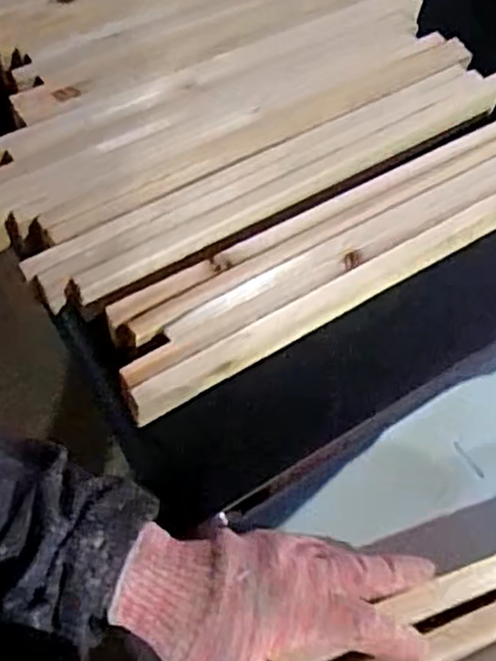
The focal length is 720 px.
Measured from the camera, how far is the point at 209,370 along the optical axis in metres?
0.556

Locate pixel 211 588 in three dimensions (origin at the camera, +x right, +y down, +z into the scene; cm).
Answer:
(-2.1, 15.0, 43.6)

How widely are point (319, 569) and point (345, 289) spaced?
0.767 ft

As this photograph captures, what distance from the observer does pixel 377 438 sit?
57.3 centimetres

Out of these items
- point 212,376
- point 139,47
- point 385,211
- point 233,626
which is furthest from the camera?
point 139,47

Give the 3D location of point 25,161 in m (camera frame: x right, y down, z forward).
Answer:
(-0.203, -0.153, 0.642)

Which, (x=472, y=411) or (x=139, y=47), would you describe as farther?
(x=139, y=47)

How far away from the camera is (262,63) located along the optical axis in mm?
722

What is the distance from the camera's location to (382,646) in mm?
436

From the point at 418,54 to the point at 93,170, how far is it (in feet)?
1.238

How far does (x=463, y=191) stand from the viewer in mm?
650

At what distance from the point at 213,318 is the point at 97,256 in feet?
0.383

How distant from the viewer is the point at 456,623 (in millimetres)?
466

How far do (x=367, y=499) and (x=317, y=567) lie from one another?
0.104 m

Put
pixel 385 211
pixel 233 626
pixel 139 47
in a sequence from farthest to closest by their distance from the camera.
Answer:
1. pixel 139 47
2. pixel 385 211
3. pixel 233 626

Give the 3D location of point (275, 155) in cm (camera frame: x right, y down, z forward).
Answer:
(2.7, -16.8, 67.1)

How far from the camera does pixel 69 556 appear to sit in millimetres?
417

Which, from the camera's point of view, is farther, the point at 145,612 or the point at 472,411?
the point at 472,411

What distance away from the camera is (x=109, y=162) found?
64.5 centimetres

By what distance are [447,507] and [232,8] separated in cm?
56.6

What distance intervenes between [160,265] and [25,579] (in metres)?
0.276

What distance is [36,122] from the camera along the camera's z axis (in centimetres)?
66.5

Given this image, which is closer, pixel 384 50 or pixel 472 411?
pixel 472 411
